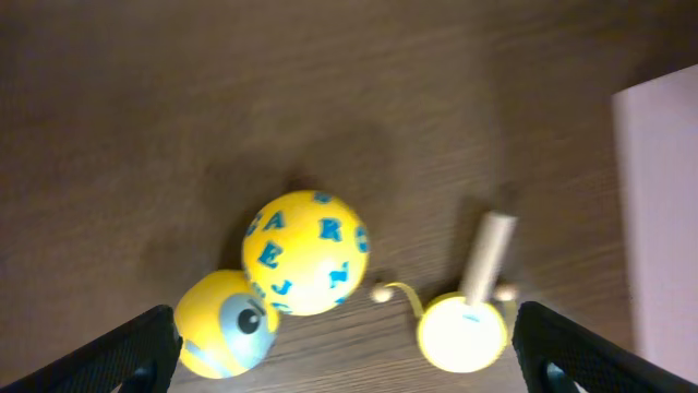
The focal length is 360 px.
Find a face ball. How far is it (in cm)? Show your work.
Location: (226, 322)
Endpoints: (188, 290), (254, 366)
Apparent size = √((254 − 188)² + (366 − 290)²) = 101 px
Actual size ≈ 5.3 cm
Distance from the camera = focal length × actual size ÷ apparent size = 360 × 5.3 ÷ 101 = 18.9 cm
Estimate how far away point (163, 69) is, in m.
0.229
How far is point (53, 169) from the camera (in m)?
0.239
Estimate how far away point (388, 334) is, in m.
0.228
